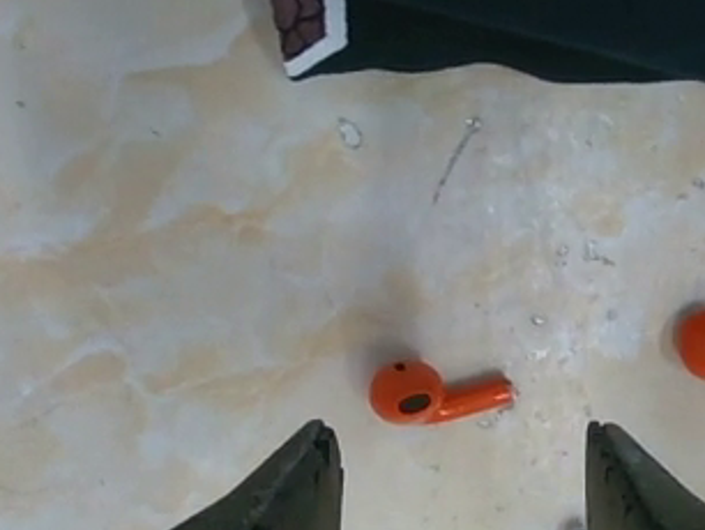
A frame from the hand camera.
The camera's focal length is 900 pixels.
Would the spot at pixel (107, 190) be more than 0.3 m from the camera in this shot?
No
Does the camera see the spot at pixel (137, 107) from a shorter distance than the spot at pixel (597, 404)?
Yes
The spot at pixel (556, 160) is how far from the spot at pixel (107, 190), in metres? Number only.
0.089
Relative to the spot at pixel (540, 31), how far back does the spot at pixel (623, 114) sit, in metres? Number only.
0.038
How far is the spot at pixel (556, 160) from where the picture was taken, in metres? Number only.
0.187
How far into the scene is the spot at pixel (680, 342), counting from the camera, in metres? Number only.
0.198
